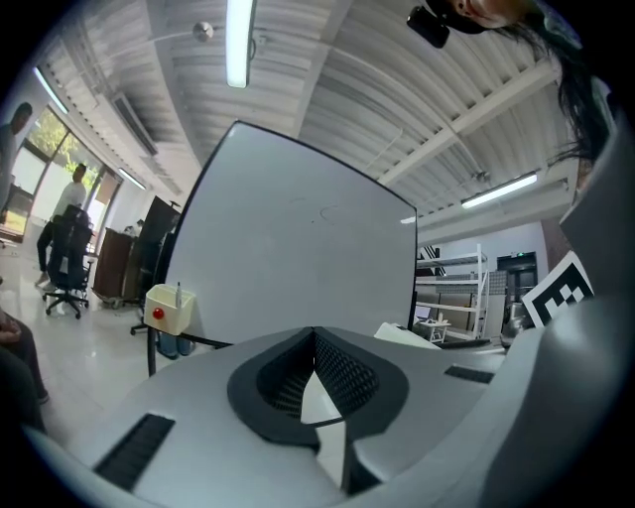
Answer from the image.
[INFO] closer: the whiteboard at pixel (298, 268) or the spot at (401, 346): spot at (401, 346)
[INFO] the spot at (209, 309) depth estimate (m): 0.407
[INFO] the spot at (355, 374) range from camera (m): 0.061
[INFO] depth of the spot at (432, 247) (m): 4.178
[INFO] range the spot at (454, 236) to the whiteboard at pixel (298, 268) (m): 4.493
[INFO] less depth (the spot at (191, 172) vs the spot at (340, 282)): spot at (340, 282)
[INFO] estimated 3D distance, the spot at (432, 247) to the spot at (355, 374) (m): 5.533
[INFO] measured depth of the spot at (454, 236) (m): 3.106
